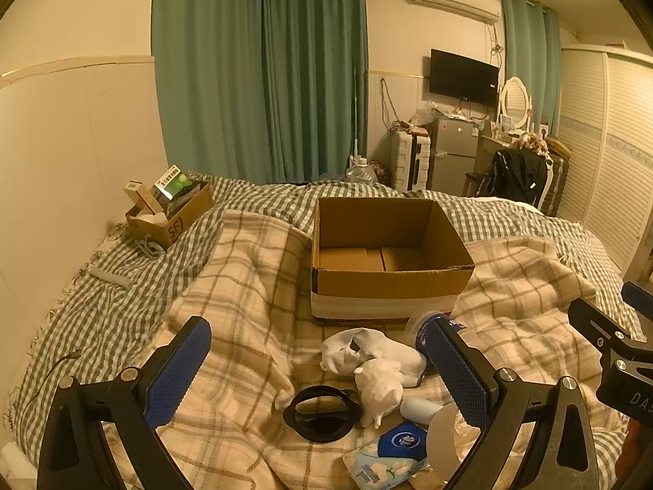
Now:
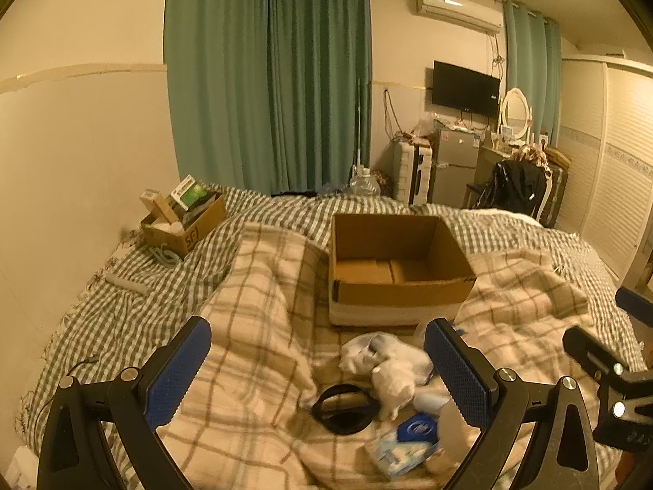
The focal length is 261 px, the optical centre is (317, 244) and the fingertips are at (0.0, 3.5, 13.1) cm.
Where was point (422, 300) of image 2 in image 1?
[414, 291]
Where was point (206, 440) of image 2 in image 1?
[166, 442]
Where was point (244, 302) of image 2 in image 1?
[218, 293]
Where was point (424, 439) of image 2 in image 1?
[408, 455]
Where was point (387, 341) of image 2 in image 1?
[372, 337]
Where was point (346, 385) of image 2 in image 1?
[324, 386]
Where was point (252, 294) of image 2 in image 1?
[228, 285]
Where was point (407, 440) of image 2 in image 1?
[389, 456]
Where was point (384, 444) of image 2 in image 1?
[363, 458]
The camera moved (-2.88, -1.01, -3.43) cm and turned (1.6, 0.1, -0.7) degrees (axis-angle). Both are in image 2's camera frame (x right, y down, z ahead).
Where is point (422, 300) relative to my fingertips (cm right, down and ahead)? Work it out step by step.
In image 1: (414, 291)
Lens distortion: too large to triangulate
Depth by eye ≈ 34.7 cm
Right of the camera ≈ 15.1 cm
Down from the camera ≈ 8.0 cm
Offset = (right, down, depth) - fingertips = (15.1, 8.0, 34.7) - (0.0, 3.5, 13.1) = (15.1, 4.5, 21.6) cm
Between the fingers? no
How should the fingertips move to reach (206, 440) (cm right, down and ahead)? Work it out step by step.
In image 1: (166, 442)
Lens distortion: too large to triangulate
Depth by eye ≈ 18.1 cm
Right of the camera ≈ -10.6 cm
Down from the camera ≈ 18.7 cm
Offset = (right, down, depth) - fingertips = (-10.6, 18.7, 18.1) - (0.0, 3.5, 13.1) = (-10.6, 15.2, 5.0) cm
Between the fingers? no
